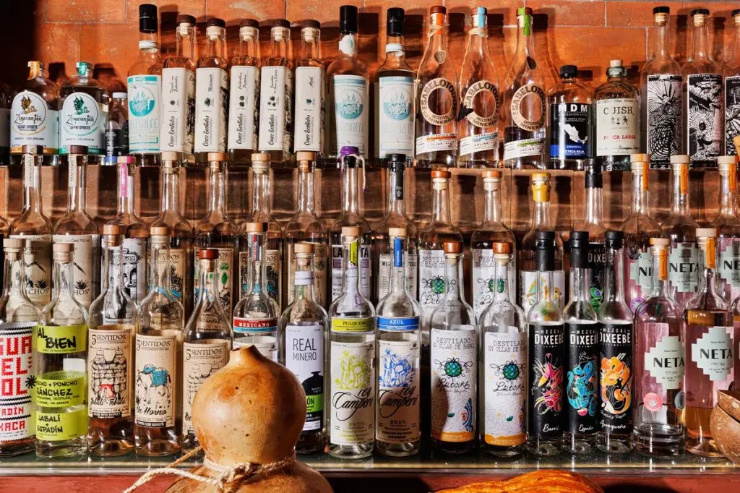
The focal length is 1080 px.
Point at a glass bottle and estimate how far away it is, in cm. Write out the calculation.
Location: (350, 360)
Edges: (350, 226), (350, 457)
Span in pixels = 457 - 226 = 231 px
Actual span ≈ 31.2 cm
Distance from the camera = focal length * actual span / span in pixels = 1080 * 31.2 / 231 = 145.9 cm
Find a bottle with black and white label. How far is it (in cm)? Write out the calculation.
Location: (545, 358)
Edges: (545, 455), (547, 231)
Span in pixels = sqrt((547 - 545)^2 + (455 - 231)^2) = 224 px
Actual span ≈ 30.4 cm
Distance from the camera = focal length * actual span / span in pixels = 1080 * 30.4 / 224 = 146.6 cm
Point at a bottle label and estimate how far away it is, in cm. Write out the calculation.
Location: (505, 387)
Edges: (504, 444), (510, 327)
Span in pixels = sqrt((510 - 504)^2 + (444 - 327)^2) = 117 px
Actual span ≈ 16.0 cm
Distance from the camera = focal length * actual span / span in pixels = 1080 * 16.0 / 117 = 147.7 cm
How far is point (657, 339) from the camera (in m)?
1.50
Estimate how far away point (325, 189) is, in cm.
171.9
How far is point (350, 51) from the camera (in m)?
1.64
